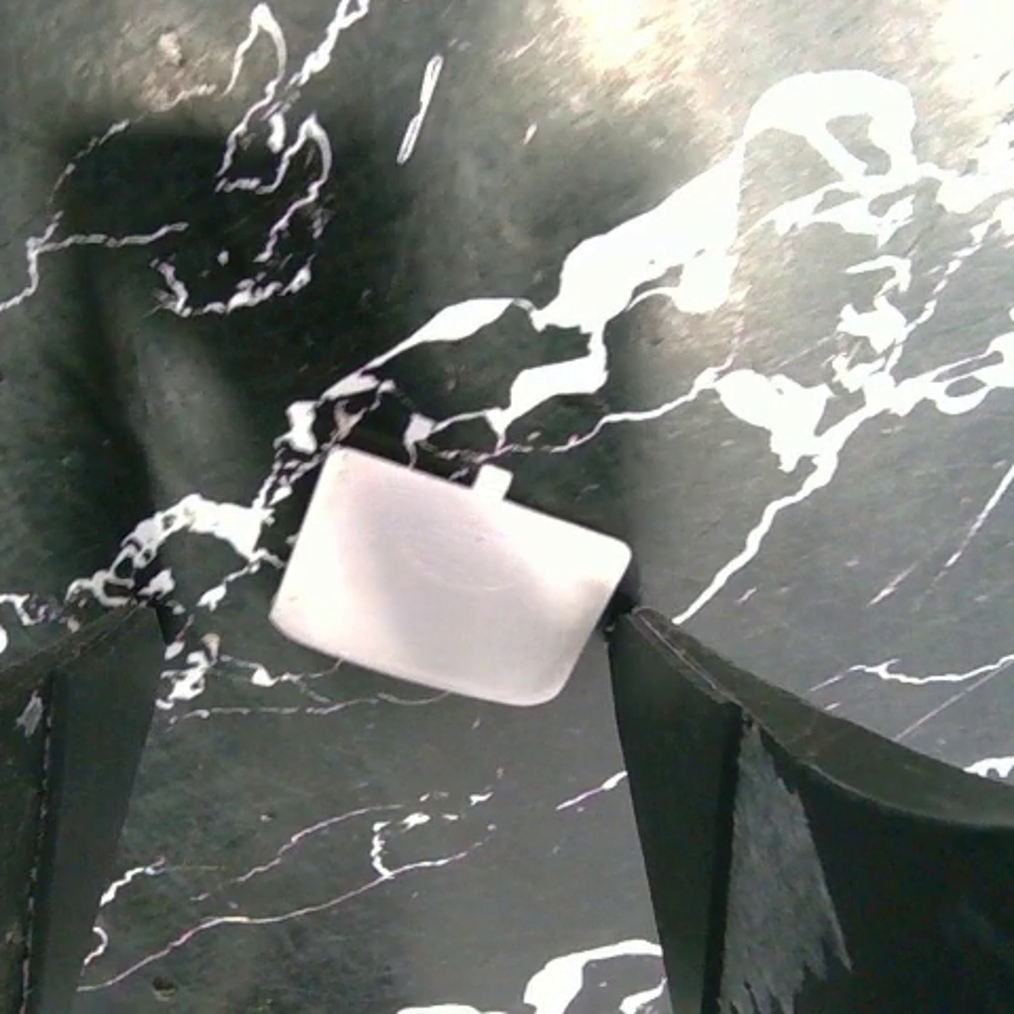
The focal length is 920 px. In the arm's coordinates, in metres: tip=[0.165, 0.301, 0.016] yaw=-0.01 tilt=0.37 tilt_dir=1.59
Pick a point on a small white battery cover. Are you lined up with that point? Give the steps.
Small white battery cover: at (448, 590)
Going straight down, the gripper lands at: (380, 624)
Offset right in the image ≈ 0.011 m
Offset up in the image ≈ 0.007 m
Image right, in the arm's axes = (cos(yaw), sin(yaw)) = (cos(-0.01), sin(-0.01)) = (1.000, -0.010)
Image up, in the arm's axes = (-sin(yaw), cos(yaw)) = (0.010, 1.000)
Move = offset right · image right + offset up · image up = 0.011 · (1.000, -0.010) + 0.007 · (0.010, 1.000) = (0.011, 0.007) m
Target = tip + move = (0.165, 0.301) + (0.011, 0.007) = (0.176, 0.308) m
Distance to move = √(0.011² + 0.007²) = 0.013 m
Lined up (within 0.02 m)? 0.013 < 0.02, so yes
